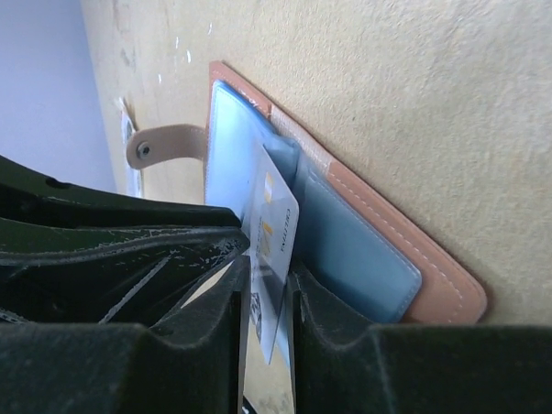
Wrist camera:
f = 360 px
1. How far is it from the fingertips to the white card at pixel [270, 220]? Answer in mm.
21 millimetres
